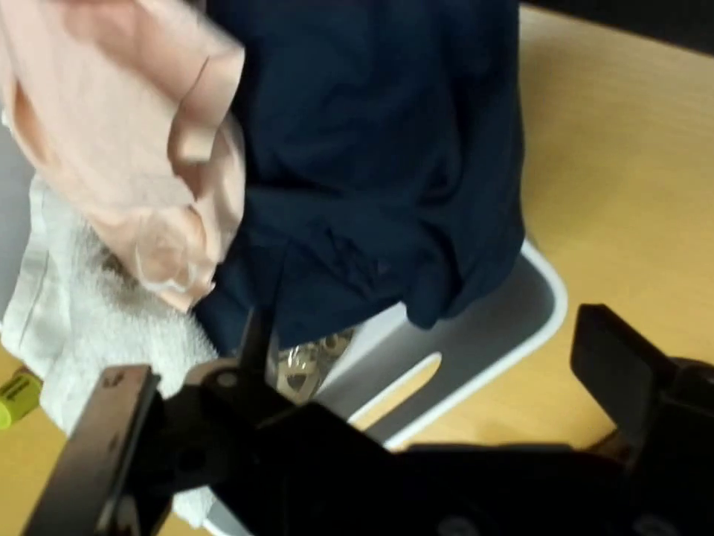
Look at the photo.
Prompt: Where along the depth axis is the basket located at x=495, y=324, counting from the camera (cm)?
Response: 32.5 cm

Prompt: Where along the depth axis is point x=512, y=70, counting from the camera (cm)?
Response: 23.3 cm

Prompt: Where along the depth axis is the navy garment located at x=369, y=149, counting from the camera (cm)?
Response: 24.7 cm

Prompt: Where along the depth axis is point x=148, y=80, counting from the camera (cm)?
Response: 22.5 cm

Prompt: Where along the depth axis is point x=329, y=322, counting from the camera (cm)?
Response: 34.5 cm

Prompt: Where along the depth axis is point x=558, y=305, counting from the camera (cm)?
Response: 26.8 cm

